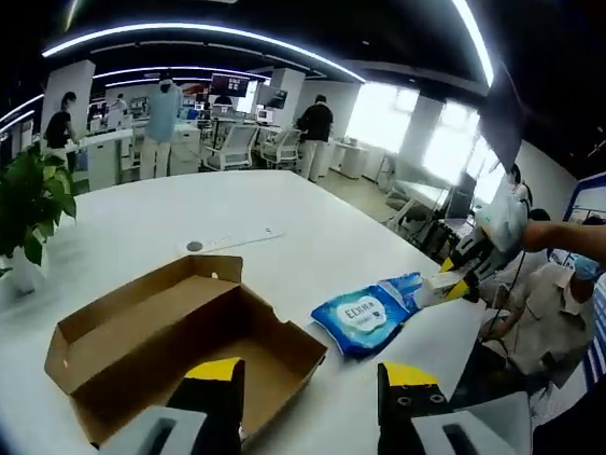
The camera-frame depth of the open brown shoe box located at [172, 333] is 0.2 metres.
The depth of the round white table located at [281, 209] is 0.8 metres.
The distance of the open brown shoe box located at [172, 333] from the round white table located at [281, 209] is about 0.6 metres.
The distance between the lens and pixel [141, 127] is 2.0 metres.
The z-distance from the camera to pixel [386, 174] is 4.4 metres.
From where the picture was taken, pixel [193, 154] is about 2.6 metres away.
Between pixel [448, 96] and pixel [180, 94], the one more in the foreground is pixel [180, 94].
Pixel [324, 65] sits 4.2 metres from the camera.
